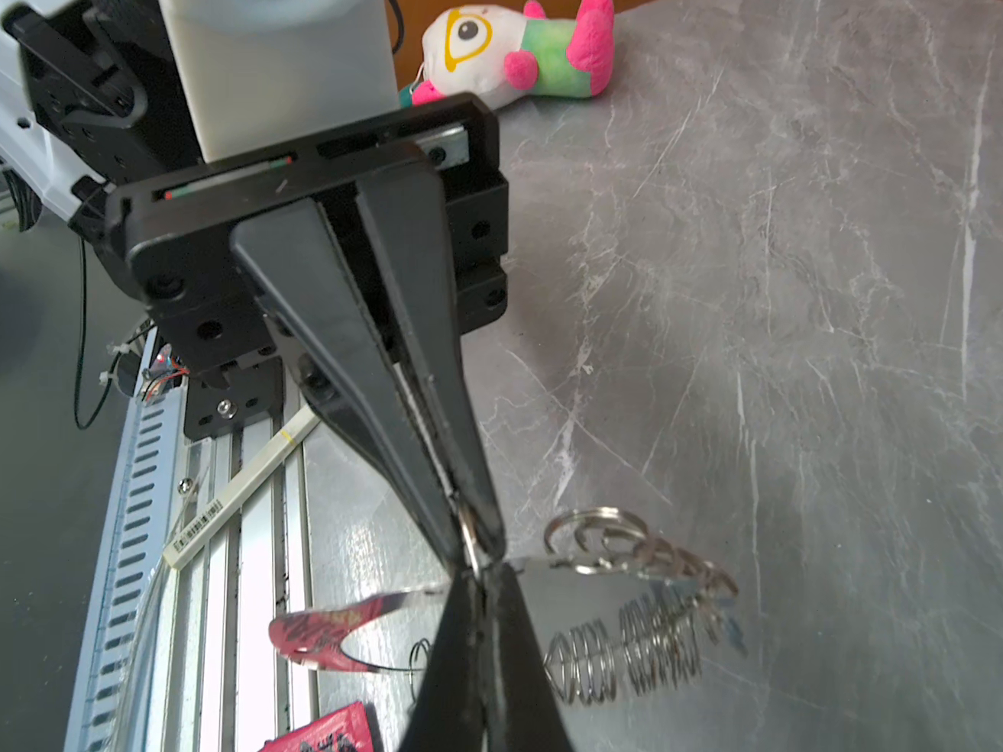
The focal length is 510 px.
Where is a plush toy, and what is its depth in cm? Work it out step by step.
Pixel: (504, 55)
Edges: (423, 61), (613, 38)
Apparent size = √((613 - 423)² + (61 - 38)²) = 191 px
Physical size ≈ 17.7 cm
Depth = focal length × physical size / apparent size = 510 × 17.7 / 191 = 47.3 cm
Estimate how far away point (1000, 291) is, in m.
0.32
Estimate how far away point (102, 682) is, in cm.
28.3
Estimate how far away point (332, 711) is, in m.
0.26
